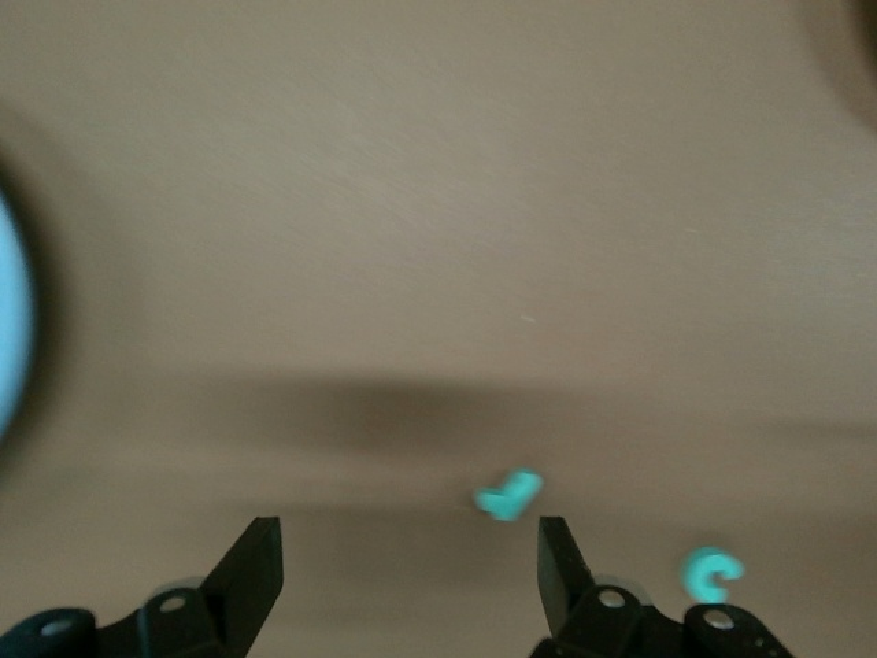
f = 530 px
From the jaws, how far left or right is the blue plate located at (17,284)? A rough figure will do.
14 cm left, roughly.

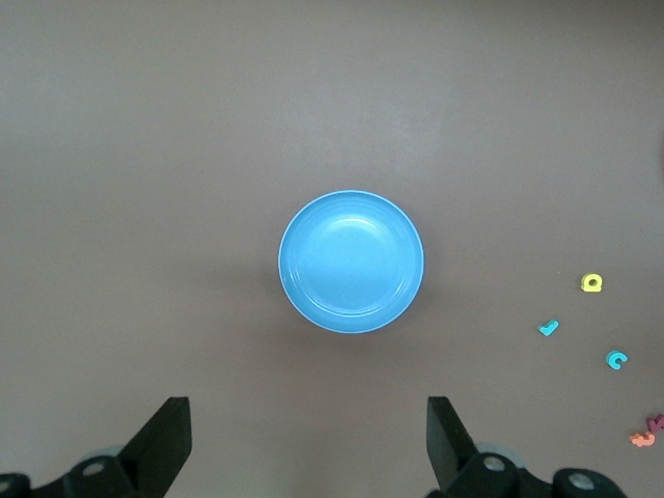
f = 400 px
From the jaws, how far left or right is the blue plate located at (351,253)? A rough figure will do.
3 cm right, roughly.

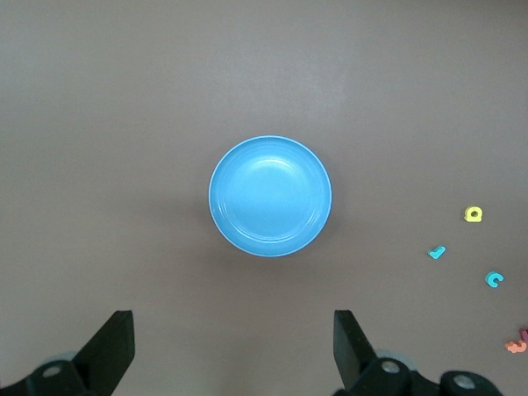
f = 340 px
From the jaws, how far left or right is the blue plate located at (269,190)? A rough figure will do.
3 cm right, roughly.

